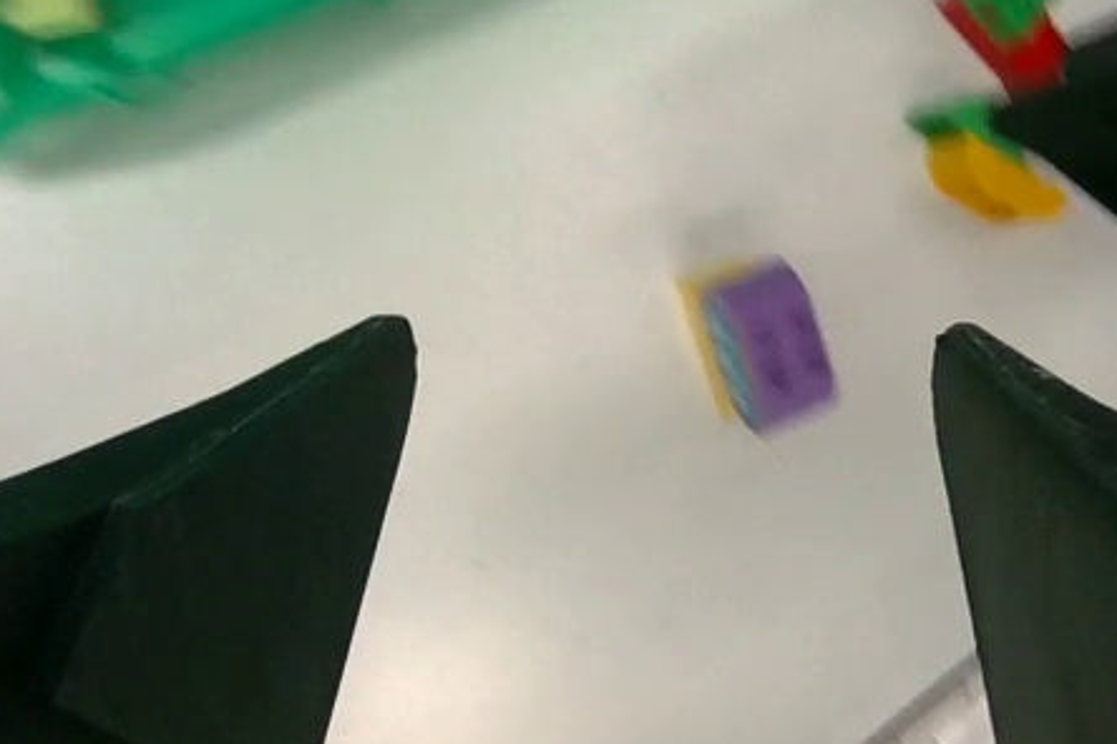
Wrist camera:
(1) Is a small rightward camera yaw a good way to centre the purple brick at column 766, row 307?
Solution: yes
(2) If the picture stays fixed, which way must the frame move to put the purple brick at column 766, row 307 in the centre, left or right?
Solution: right
